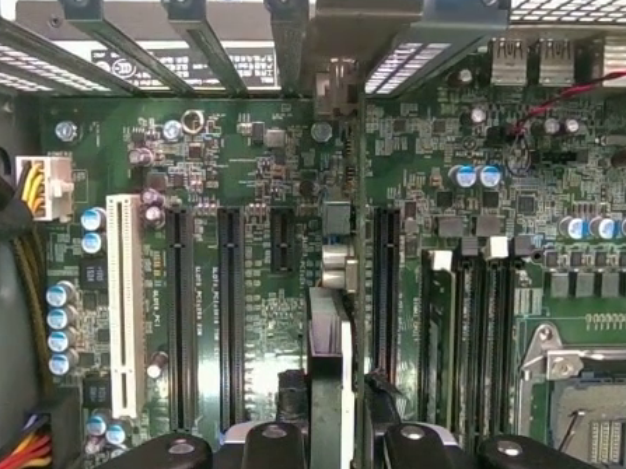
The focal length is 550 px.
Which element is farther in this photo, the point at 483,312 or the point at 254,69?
the point at 483,312

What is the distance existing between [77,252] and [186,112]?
0.07 meters

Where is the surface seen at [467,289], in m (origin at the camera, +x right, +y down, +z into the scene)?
(0.062, 0.022, 0.223)

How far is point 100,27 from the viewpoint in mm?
113

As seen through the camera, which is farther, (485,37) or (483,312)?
(483,312)

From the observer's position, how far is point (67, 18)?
0.11 meters

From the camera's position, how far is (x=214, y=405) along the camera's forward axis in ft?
0.74

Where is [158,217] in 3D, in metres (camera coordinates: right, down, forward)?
(-0.059, -0.006, 0.210)

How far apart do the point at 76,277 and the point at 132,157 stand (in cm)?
5.4

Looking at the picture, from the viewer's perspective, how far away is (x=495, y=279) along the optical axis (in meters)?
0.22

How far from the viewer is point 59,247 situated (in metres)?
0.22

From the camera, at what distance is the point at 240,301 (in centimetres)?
22.3

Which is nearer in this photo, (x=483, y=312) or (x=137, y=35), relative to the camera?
(x=137, y=35)

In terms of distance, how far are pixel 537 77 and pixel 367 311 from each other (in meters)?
0.11

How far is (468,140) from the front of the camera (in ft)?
0.71

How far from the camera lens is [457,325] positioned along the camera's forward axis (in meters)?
0.23

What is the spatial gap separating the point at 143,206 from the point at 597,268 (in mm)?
185

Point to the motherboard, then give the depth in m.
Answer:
[240,171], 0.218 m

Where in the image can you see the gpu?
[329,350]
